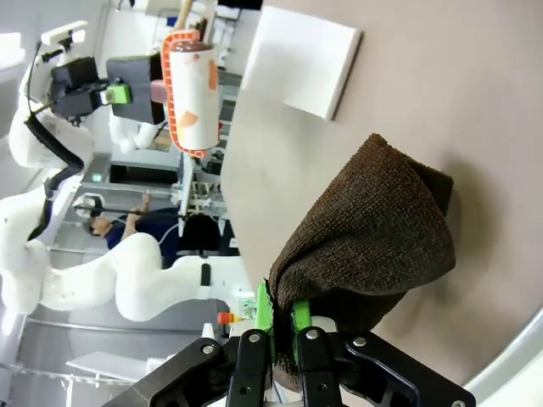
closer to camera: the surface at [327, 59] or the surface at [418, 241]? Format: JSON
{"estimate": "surface at [418, 241]"}

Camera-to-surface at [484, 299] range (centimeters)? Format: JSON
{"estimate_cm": 15.0}

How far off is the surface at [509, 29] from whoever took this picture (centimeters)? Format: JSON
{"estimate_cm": 13.0}

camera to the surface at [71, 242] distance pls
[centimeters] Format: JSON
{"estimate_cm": 329.5}

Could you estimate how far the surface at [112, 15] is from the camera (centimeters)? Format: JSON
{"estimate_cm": 398.1}

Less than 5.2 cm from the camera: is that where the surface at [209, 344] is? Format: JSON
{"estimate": false}

